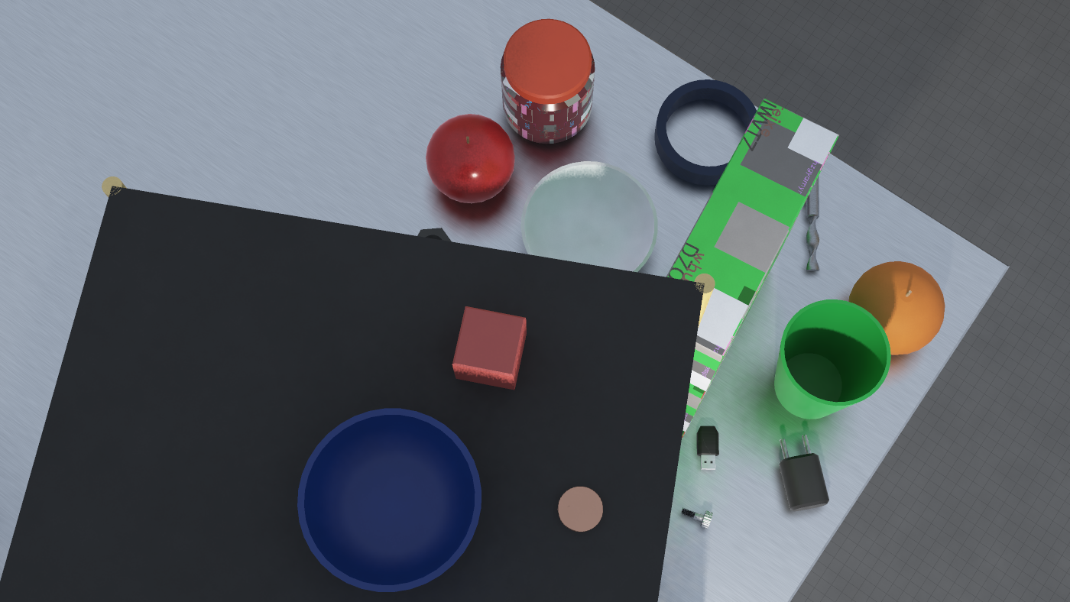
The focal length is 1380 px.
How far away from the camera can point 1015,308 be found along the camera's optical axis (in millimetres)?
1938

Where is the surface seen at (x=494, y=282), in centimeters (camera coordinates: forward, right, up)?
(67.6, -2.0, 0.9)

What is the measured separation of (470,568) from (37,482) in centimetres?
20.9

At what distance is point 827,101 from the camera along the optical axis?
2.031 m

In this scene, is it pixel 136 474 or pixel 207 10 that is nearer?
pixel 136 474

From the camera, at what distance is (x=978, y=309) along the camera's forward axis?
3.948ft

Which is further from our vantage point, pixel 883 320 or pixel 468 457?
pixel 883 320

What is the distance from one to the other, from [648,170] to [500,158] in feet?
0.478

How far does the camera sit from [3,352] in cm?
119.8

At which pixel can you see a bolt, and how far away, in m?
[699, 516], 1.143 m

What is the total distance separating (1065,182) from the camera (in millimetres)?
1991

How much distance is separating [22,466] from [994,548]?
126.0 centimetres

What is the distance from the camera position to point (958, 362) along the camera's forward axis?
1.916 metres

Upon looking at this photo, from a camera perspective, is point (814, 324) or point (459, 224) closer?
point (814, 324)

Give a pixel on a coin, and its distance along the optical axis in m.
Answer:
[580, 509], 0.642 m

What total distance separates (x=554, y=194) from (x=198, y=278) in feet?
1.903

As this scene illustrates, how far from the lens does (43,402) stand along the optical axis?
1.185 m

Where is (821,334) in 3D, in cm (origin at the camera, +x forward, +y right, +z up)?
(114.9, 23.9, -2.8)

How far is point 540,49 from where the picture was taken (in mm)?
1173
